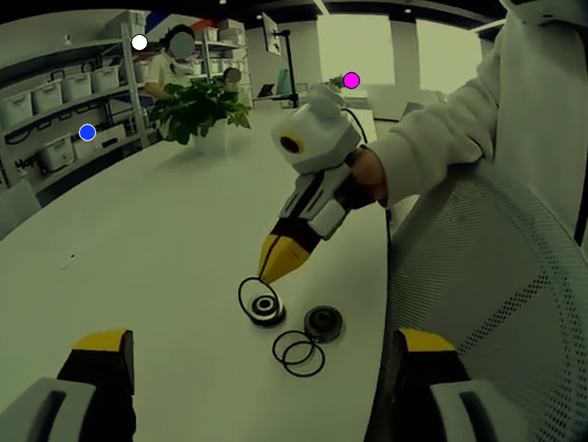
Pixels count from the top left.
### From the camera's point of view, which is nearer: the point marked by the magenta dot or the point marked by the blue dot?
The point marked by the blue dot.

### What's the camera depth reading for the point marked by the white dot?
5.7 feet.

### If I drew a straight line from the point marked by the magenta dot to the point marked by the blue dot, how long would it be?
16.4 feet.

